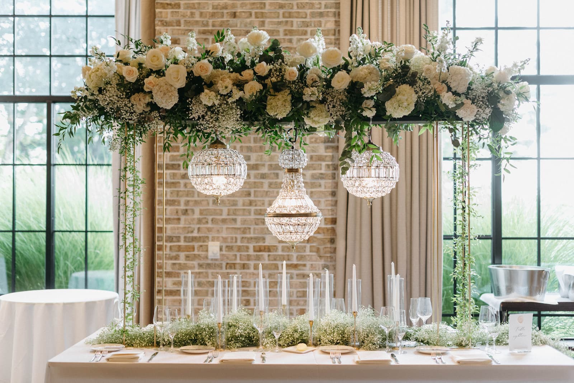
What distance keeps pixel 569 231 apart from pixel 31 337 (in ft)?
13.0

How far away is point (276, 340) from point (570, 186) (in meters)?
3.05

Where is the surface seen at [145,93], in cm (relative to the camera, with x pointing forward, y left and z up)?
(220, 61, 42)

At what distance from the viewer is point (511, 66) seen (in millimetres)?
2162

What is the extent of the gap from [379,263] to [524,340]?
160 centimetres

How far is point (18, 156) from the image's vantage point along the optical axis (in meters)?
4.39

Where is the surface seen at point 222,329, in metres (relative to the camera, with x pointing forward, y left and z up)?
(2.21, 0.28, -0.59)

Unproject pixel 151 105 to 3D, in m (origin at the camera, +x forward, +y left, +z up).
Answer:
(2.24, 0.59, 0.37)

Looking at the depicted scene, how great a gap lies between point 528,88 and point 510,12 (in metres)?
2.21

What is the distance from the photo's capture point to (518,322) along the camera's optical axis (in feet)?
7.09

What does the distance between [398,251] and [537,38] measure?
2061 millimetres

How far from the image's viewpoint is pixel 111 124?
2.35 m

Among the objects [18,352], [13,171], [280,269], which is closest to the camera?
[18,352]

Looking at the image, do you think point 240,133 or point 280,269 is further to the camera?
point 280,269

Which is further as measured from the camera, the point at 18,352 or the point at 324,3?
the point at 324,3

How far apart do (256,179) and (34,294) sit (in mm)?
1751

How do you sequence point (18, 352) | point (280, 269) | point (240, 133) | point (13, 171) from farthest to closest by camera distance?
1. point (13, 171)
2. point (280, 269)
3. point (18, 352)
4. point (240, 133)

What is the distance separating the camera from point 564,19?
13.4 feet

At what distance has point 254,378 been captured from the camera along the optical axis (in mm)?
2020

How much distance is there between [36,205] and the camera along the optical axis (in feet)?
14.3

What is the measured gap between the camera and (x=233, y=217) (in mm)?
3721

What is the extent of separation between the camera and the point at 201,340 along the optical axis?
221 centimetres

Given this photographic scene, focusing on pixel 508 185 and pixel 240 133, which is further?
pixel 508 185
